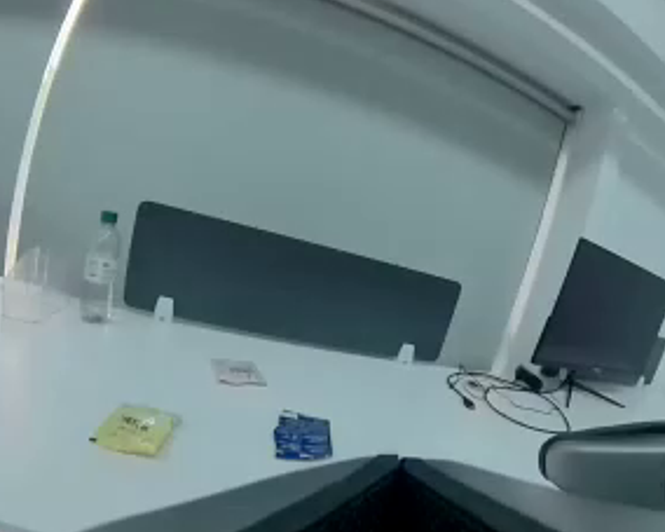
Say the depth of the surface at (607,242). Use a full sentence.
In this image, the depth of the surface at (607,242) is roughly 105.5 centimeters.
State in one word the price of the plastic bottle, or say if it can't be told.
Unknown
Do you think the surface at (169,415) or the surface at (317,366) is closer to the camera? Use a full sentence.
Measured from the camera, the closer of the surface at (169,415) and the surface at (317,366) is the surface at (169,415).
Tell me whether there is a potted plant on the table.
No, there isn't.
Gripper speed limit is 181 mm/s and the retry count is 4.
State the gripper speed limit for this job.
181 mm/s
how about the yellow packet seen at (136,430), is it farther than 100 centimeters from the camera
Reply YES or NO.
NO
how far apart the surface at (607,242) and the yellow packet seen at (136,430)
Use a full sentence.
Measured in 3D, the distance from the surface at (607,242) to the yellow packet seen at (136,430) is 143.8 centimeters.
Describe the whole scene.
A white table holds a few small packets, a clear plastic bottle with a green cap and some loose black cables. A dark divider panel stands along the back of the table, with a large pale grey surface behind it. A black monitor is on the right, and dark gripper parts show at the bottom edge.
